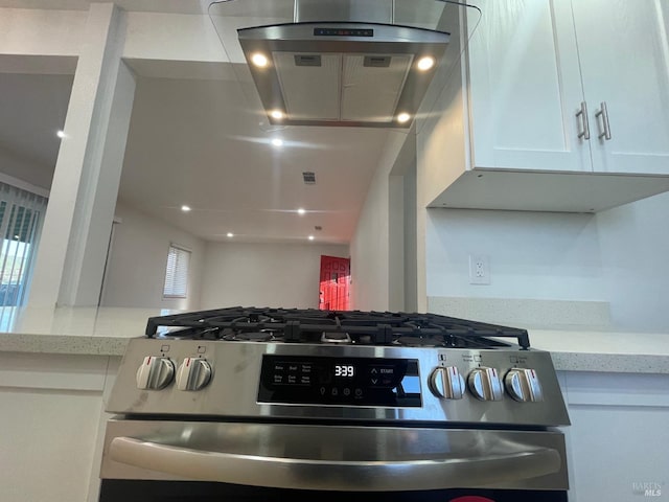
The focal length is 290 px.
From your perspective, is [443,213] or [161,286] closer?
[443,213]

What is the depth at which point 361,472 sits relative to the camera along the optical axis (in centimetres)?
41

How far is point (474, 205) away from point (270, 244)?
6.23 m

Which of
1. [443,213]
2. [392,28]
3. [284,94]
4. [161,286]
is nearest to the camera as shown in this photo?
[392,28]

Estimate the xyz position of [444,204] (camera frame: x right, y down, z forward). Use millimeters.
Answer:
(481, -203, 1280)

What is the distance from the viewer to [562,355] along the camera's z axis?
1.82 feet

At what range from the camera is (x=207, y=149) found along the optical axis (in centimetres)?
277

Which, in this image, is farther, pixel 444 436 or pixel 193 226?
pixel 193 226

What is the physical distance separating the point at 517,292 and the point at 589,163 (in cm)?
56

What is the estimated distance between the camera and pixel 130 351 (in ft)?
1.63

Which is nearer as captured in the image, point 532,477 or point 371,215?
point 532,477

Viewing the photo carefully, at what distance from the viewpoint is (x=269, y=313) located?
2.88 feet

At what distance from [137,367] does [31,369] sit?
0.26 metres

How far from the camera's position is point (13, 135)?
2684 millimetres

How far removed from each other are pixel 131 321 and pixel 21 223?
12.9 feet

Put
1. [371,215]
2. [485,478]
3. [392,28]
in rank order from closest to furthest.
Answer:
[485,478] → [392,28] → [371,215]

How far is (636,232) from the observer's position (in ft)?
4.29

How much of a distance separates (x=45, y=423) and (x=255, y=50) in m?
1.01

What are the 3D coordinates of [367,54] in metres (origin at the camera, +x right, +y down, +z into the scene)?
(0.10, -0.59, 0.88)

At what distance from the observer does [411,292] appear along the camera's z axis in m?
2.14

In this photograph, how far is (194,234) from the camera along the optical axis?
6.48m

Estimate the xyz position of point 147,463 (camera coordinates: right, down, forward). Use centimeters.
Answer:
(-27, 31, 43)

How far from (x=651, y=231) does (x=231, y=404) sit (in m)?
1.83
